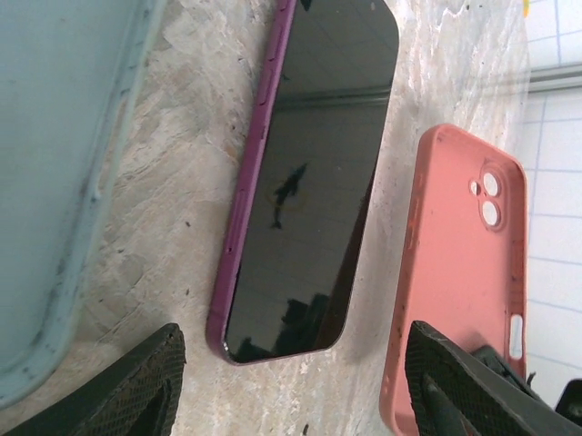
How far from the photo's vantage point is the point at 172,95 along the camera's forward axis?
0.09 metres

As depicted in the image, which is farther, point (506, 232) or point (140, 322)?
point (506, 232)

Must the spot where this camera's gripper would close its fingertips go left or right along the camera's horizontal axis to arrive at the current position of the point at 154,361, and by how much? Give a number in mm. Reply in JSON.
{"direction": "left", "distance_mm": 31}

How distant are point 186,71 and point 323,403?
14.8 cm

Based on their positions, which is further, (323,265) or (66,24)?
(323,265)

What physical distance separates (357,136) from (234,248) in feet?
0.24

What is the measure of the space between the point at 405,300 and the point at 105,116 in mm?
136

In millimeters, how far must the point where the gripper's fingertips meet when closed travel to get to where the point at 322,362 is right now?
71

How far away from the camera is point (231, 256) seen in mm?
104

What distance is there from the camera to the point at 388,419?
147 mm

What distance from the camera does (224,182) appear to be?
0.348 ft

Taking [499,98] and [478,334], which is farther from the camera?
[499,98]

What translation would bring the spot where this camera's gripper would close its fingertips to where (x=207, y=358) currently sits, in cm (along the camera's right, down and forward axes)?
(-2.6, 0.9, 1.2)

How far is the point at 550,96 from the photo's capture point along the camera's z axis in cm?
59.6

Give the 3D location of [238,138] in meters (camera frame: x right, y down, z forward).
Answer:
(-0.016, -0.025, 0.109)

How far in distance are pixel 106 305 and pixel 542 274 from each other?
0.64 metres

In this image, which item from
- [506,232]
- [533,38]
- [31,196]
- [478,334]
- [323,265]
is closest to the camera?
[31,196]

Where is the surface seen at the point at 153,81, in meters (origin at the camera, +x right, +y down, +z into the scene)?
(-0.033, -0.034, 0.086)

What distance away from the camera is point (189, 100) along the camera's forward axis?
0.10m

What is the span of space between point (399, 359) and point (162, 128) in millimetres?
131

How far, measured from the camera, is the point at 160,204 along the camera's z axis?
0.09m

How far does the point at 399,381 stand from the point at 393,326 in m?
0.02

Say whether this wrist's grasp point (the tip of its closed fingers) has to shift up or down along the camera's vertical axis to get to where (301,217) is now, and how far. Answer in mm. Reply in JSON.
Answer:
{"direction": "up", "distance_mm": 34}

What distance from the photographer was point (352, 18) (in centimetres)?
13.2

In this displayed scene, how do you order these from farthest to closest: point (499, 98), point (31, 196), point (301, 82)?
point (499, 98) > point (301, 82) > point (31, 196)

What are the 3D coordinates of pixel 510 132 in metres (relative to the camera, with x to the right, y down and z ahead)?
(0.294, -0.117, 0.471)

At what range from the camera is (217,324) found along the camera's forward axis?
4.05 inches
